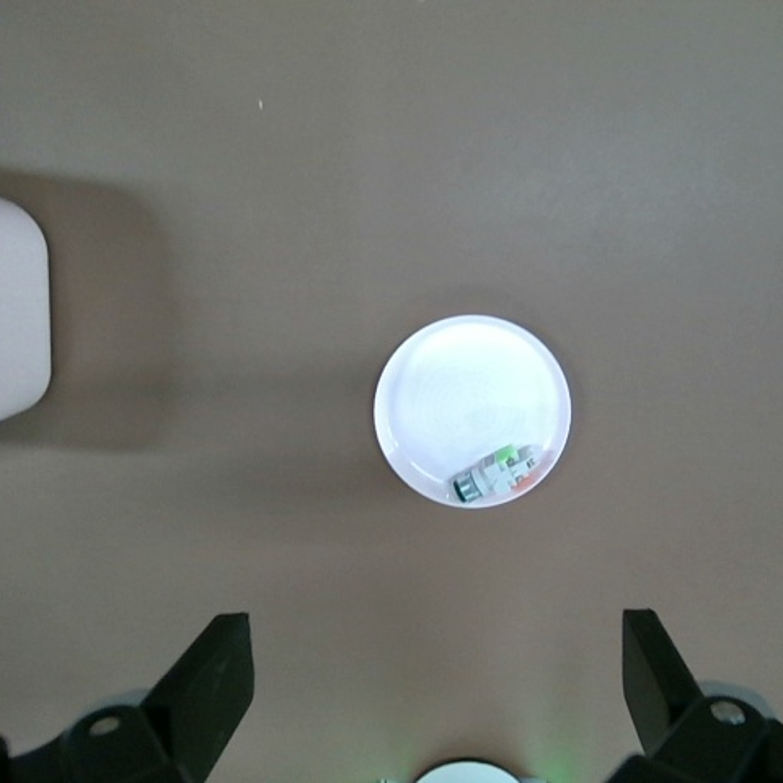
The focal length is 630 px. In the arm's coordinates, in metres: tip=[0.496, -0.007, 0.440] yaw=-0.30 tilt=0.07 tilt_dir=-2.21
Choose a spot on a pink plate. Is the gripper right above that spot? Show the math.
Pink plate: at (459, 384)
Where the gripper would land: (472, 373)
Offset right in the image ≈ -0.013 m
Offset up in the image ≈ -0.010 m
Image right, in the arm's axes = (cos(yaw), sin(yaw)) = (cos(-0.30), sin(-0.30)) = (0.955, -0.296)
Image up, in the arm's axes = (-sin(yaw), cos(yaw)) = (0.296, 0.955)
Move = offset right × image right + offset up × image up = -0.013 × (0.955, -0.296) + (-0.010) × (0.296, 0.955) = (-0.015, -0.006) m
Goal = tip + move = (0.496, -0.007) + (-0.015, -0.006) = (0.481, -0.013) m
Length of the move = √((-0.015)² + (-0.006)²) = 0.016 m
Lined up (within 0.02 m)? 0.016 < 0.02, so yes
